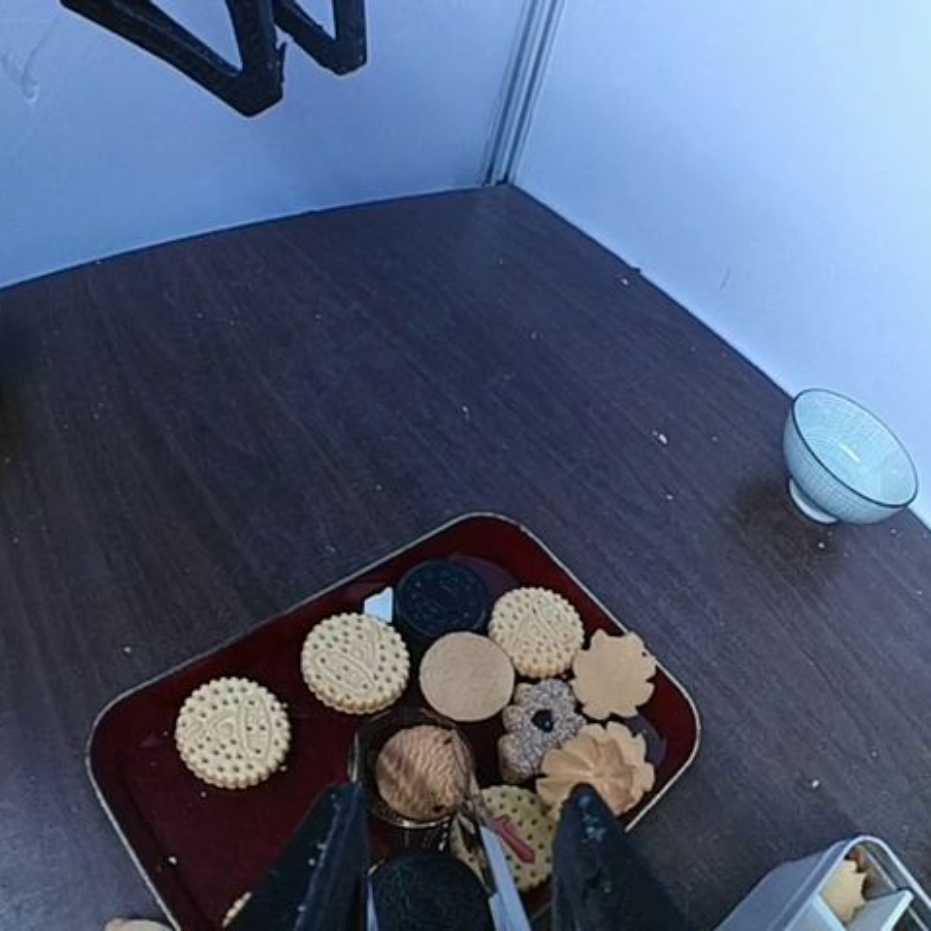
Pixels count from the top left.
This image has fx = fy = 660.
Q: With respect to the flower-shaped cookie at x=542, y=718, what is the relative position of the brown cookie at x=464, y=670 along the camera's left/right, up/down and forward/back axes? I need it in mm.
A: left: 35 / up: 22 / forward: 5
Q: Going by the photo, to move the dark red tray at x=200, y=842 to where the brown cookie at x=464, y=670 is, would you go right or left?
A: right
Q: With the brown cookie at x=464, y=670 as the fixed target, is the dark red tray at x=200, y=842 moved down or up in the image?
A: up
